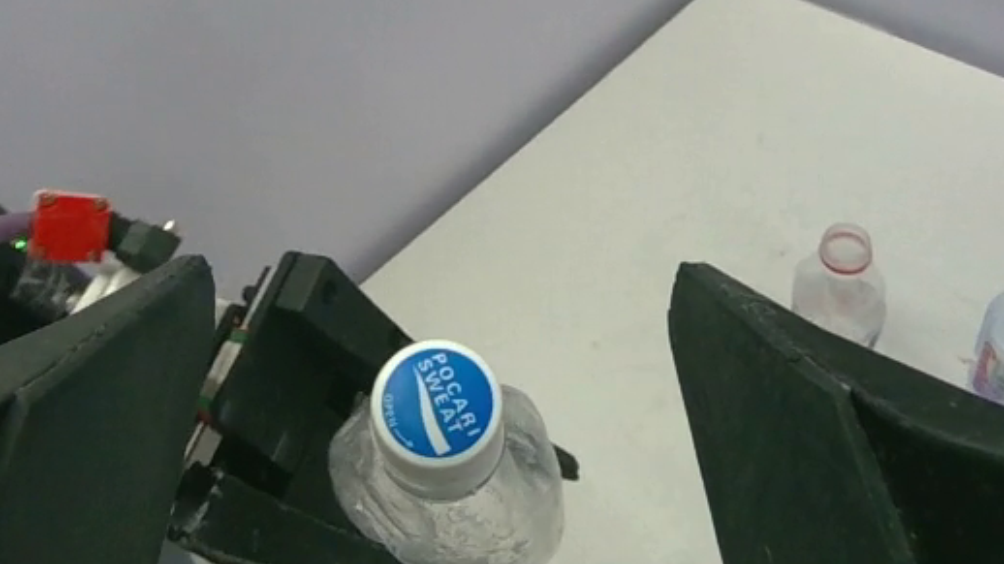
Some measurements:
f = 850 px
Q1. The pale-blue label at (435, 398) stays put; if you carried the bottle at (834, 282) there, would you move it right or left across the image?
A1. Left

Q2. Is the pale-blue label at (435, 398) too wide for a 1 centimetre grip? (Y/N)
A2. Y

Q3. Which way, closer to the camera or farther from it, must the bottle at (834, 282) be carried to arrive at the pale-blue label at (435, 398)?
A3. Closer

